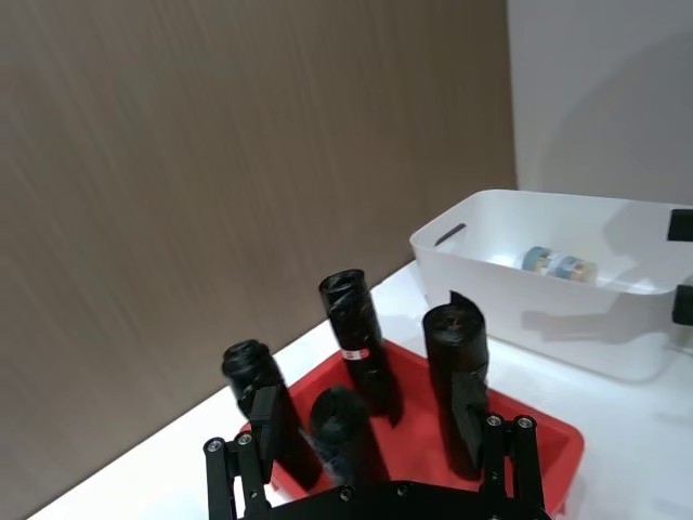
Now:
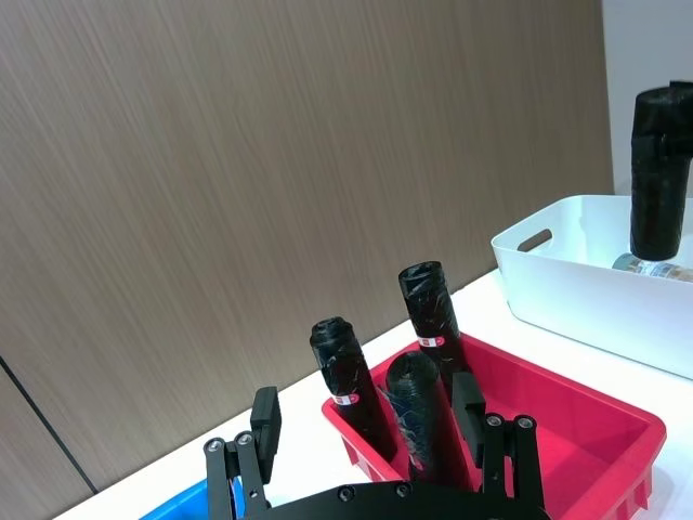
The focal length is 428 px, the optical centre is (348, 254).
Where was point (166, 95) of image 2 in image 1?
[21, 66]
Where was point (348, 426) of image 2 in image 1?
hidden
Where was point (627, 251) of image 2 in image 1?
[537, 244]
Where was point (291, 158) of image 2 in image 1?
[192, 148]
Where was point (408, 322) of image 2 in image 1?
[327, 325]
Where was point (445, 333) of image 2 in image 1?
[370, 344]
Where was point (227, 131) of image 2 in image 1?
[111, 115]
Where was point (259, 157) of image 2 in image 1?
[152, 147]
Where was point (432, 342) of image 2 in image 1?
[356, 355]
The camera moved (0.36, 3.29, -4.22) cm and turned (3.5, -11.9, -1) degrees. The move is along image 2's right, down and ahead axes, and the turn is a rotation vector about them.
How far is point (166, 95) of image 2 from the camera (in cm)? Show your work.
Match in image 1: (21, 66)
Lens distortion: small
Without the rotation = (21, 66) rotated by (-3.5, 11.9, 1) degrees = (152, 112)
Parallax in y = 112 − 95 = 17 px
Pixels from centre = 112 − 254 = -142 px
Depth = (focal length × move down − pixels from centre × move ahead) / parallax = (428 × 3.29 − (-142) × (-4.22)) / 17 = (1408.12 − 599.24) / 17 = 808.88 / 17 = 47.6 cm
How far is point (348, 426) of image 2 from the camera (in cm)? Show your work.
Match in image 1: hidden, so can't triangulate
Depth by eye ≈ 39.8 cm
